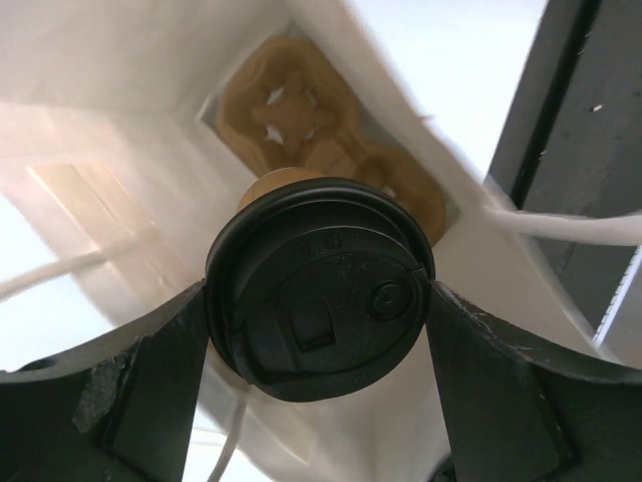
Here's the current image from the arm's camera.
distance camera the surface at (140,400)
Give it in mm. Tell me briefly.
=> The depth at the surface at (140,400) is 88 mm.
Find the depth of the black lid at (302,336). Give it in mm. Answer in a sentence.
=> Along the camera's viewing axis, the black lid at (302,336) is 128 mm out.
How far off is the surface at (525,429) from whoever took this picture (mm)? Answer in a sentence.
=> Measured from the camera, the surface at (525,429) is 76 mm away.
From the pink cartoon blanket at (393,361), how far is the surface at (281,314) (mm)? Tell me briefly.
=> I can't spot any pink cartoon blanket.
